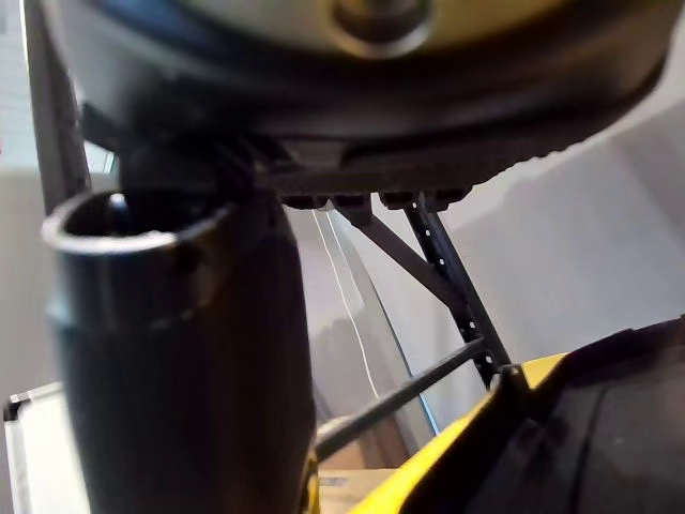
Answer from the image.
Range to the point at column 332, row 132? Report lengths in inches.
~2.2in
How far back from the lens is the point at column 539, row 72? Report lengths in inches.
~2.0in
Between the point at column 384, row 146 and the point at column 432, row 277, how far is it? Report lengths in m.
~0.516m
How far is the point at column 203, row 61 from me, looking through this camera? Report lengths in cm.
~4.8cm
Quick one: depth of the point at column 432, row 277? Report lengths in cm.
~55.6cm
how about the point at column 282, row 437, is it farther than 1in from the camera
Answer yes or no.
yes
